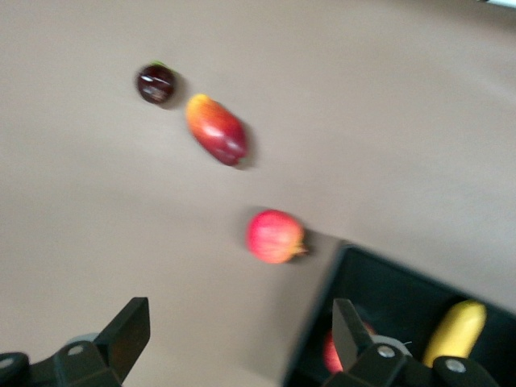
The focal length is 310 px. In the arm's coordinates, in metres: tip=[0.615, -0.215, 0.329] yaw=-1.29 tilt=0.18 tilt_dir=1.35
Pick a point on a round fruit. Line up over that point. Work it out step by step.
Round fruit: pixel (275, 234)
Going straight down, the gripper lands at: (284, 242)
Gap right in the picture ~ -0.012 m
Gap up in the picture ~ 0.011 m
Picture right, in the arm's axes = (cos(yaw), sin(yaw)) = (cos(-1.29), sin(-1.29)) = (0.277, -0.961)
Picture up, in the arm's axes = (-sin(yaw), cos(yaw)) = (0.961, 0.277)
Move = gap right * picture right + gap up * picture up = -0.012 * (0.277, -0.961) + 0.011 * (0.961, 0.277) = (0.007, 0.015) m
Goal = tip + move = (0.615, -0.215) + (0.007, 0.015) = (0.622, -0.200) m
Length of the move = sqrt(0.007**2 + 0.015**2) = 0.017 m
Lined up before moving (within 0.02 m)? 0.017 < 0.02, so yes
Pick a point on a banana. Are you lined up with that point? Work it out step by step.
Banana: pixel (457, 332)
Going straight down, the gripper lands at: (284, 242)
Gap right in the picture ~ 0.229 m
Gap up in the picture ~ -0.124 m
Picture right, in the arm's axes = (cos(yaw), sin(yaw)) = (cos(-1.29), sin(-1.29)) = (0.277, -0.961)
Picture up, in the arm's axes = (-sin(yaw), cos(yaw)) = (0.961, 0.277)
Move = gap right * picture right + gap up * picture up = 0.229 * (0.277, -0.961) + (-0.124) * (0.961, 0.277) = (-0.056, -0.254) m
Goal = tip + move = (0.615, -0.215) + (-0.056, -0.254) = (0.559, -0.469) m
Length of the move = sqrt((-0.056)**2 + (-0.254)**2) = 0.260 m
Lined up (within 0.02 m)? 0.260 >= 0.02, so no
